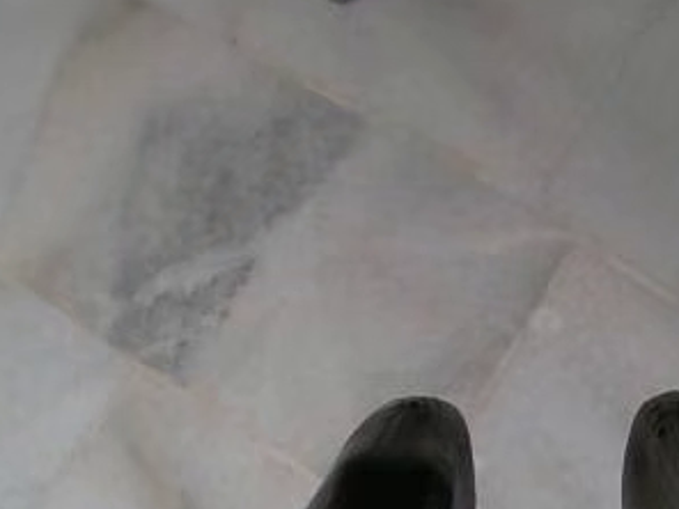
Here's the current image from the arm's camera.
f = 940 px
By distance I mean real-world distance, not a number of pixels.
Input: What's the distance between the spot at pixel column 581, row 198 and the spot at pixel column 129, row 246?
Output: roughly 36.3 cm
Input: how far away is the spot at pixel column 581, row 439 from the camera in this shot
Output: Roughly 62.8 cm from the viewpoint.
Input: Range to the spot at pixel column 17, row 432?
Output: Approximately 80.6 cm.
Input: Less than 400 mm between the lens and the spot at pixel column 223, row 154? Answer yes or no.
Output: no
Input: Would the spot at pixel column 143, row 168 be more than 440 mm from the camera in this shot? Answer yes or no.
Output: yes
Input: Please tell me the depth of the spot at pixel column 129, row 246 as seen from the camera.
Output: About 78.3 cm from the camera.
